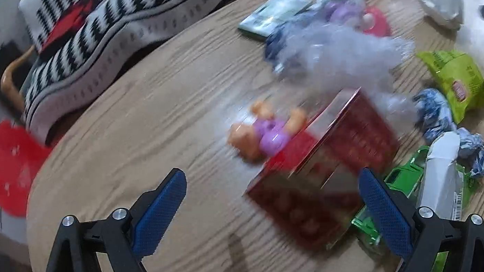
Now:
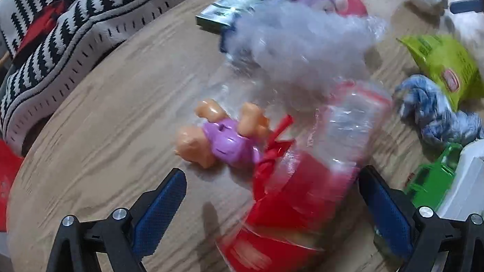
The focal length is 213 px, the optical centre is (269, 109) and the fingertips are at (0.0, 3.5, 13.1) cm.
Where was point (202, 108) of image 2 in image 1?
[257, 106]
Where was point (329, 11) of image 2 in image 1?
[359, 28]
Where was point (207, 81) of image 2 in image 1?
[252, 83]
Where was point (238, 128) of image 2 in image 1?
[285, 127]
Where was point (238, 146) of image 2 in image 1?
[282, 143]
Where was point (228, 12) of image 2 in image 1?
[267, 21]
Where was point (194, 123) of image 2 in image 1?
[243, 119]
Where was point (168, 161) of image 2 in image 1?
[218, 152]
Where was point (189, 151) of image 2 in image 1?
[241, 143]
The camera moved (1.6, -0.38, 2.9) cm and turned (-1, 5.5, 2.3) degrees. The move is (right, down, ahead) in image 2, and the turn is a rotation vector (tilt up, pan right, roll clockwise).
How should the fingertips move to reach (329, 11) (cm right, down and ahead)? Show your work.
Same point in image 1: (359, 28)
Lens distortion: too large to triangulate
Estimated depth ≈ 15.4 cm
Right of the camera ≈ 4.8 cm
Down from the camera ≈ -7.9 cm
Offset = (right, down, depth) − fingertips = (4.8, -7.9, 15.4) − (0.0, 3.5, 13.1) = (4.8, -11.4, 2.3) cm
Between the fingers? no
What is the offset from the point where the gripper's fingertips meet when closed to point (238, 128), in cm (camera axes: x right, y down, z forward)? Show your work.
Same point in image 1: (285, 127)
Lens distortion: small
With the camera's turn undone = (285, 127) rotated by (1, -5.5, -2.3) degrees = (265, 123)
Parallax in x = 265 − 238 = 27 px
Pixels from centre = 265 − 269 = -4 px
Depth = (focal length × move right − pixels from centre × move ahead) ÷ parallax = (213 × 1.6 − (-4) × 2.9) ÷ 27 = (340.8 − (-11.6)) ÷ 27 = 352.4 ÷ 27 = 13.1 cm
Right of the camera = (x − centre x) × depth ÷ focal length = (238 − 269) × 13.1 ÷ 213 = -1.9 cm
Down from the camera = (y − centre y) × depth ÷ focal length = (128 − 109) × 13.1 ÷ 213 = 1.2 cm
Offset = (right, down, depth) − fingertips = (-1.9, 1.2, 13.1) − (0.0, 3.5, 13.1) = (-1.9, -2.3, 0.0) cm
Between the fingers? no
